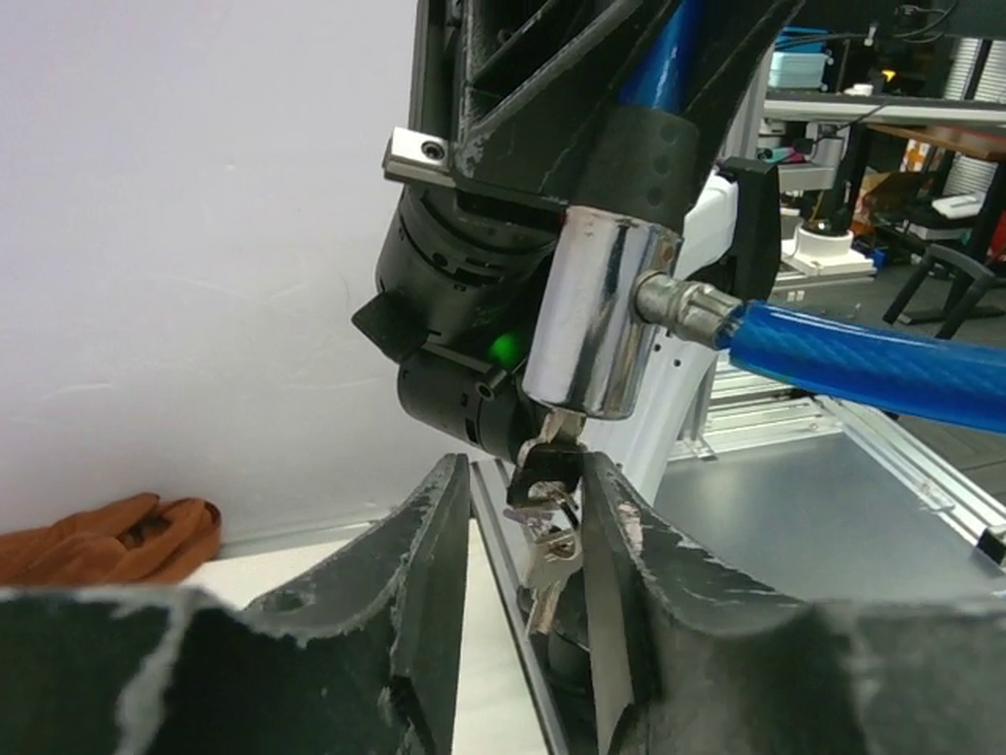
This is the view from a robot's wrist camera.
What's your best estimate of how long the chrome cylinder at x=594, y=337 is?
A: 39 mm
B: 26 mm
A
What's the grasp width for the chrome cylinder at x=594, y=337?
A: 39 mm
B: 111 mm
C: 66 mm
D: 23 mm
D
